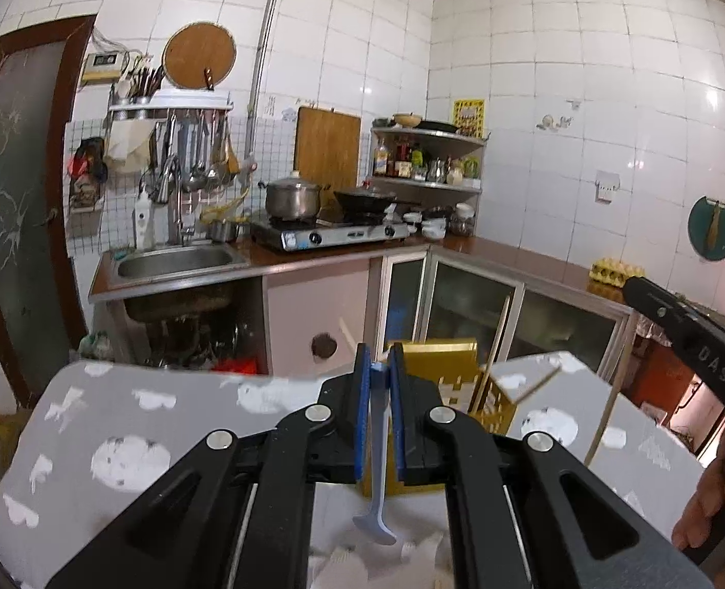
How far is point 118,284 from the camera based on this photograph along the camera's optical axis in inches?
30.36

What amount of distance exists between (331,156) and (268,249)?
2.516 ft

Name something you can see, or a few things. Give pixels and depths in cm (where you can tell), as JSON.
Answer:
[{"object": "sink", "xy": [173, 261], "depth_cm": 104.2}, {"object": "white cloth", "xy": [345, 588]}, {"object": "grey patterned cloth", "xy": [122, 435]}, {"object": "yellow perforated utensil holder", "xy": [441, 364], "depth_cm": 34.1}, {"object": "pot", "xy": [294, 201], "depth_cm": 125.2}, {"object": "pale blue spoon", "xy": [377, 467]}]

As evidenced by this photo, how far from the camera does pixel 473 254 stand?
1.499m

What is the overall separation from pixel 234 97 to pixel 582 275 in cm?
193.7

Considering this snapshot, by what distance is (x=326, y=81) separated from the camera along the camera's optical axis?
59.20 inches

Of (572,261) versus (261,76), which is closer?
(261,76)

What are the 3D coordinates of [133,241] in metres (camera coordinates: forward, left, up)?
(1.158, 1.051, 0.222)

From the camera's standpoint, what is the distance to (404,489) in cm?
31.0

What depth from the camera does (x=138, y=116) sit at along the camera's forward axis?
2.980 ft

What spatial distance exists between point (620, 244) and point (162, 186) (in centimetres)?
217.3

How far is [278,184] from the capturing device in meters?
1.225

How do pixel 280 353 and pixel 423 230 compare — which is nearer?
pixel 280 353

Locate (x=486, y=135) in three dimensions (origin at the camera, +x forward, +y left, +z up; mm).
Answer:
(1776, -806, 1039)

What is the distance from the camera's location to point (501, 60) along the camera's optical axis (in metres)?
1.518

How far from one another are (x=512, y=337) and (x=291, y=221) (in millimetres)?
1143

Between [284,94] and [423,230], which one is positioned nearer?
[284,94]

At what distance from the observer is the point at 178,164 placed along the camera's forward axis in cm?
108.3
